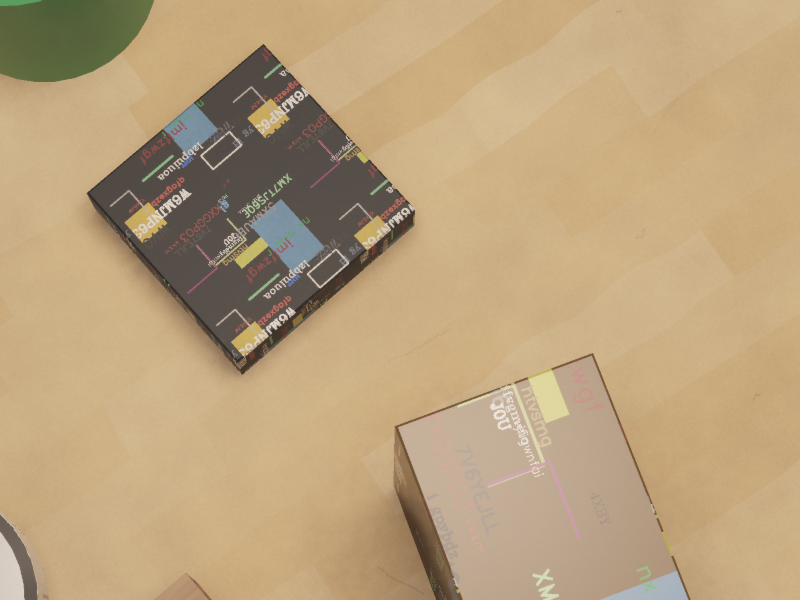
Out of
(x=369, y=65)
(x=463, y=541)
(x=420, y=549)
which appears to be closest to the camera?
(x=463, y=541)

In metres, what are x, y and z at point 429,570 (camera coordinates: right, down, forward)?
(0.010, 0.095, 0.779)

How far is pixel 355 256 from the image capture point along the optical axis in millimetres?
808

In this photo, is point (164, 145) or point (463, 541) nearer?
point (463, 541)

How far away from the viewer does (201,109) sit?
0.819 m

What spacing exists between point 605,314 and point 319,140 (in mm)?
126

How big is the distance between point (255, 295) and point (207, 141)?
0.061 m

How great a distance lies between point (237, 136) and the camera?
0.817 meters

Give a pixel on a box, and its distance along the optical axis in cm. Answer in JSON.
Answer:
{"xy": [252, 208], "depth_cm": 81.1}

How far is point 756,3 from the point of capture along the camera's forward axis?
85.7cm

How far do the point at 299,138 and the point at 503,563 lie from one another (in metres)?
0.222

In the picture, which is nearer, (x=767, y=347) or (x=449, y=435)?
(x=449, y=435)

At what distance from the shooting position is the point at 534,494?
2.163ft

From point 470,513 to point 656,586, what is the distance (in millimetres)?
59

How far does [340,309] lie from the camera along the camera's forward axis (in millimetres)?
833

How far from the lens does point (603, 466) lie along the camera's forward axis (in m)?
0.661

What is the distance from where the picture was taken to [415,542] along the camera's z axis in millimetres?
809

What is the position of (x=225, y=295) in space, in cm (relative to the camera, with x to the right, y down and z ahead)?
(-6.3, -0.2, 80.5)
